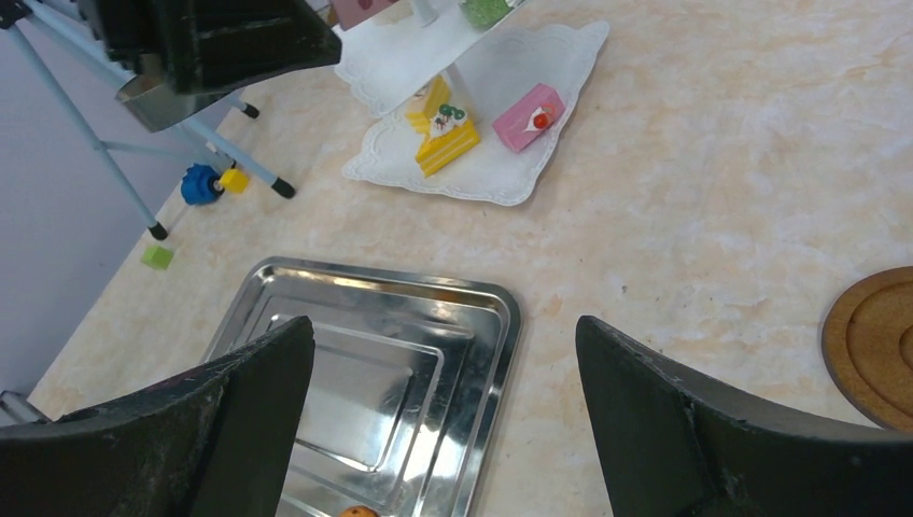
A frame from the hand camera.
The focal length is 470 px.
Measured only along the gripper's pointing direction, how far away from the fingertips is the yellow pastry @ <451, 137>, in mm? about 334 mm
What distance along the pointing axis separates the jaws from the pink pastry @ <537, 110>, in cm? about 32.0 cm
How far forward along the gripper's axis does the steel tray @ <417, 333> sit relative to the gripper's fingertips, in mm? about 142 mm
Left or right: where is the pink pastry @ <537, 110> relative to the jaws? right
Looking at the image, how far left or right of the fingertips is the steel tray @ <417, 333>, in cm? 3.1 cm to the left
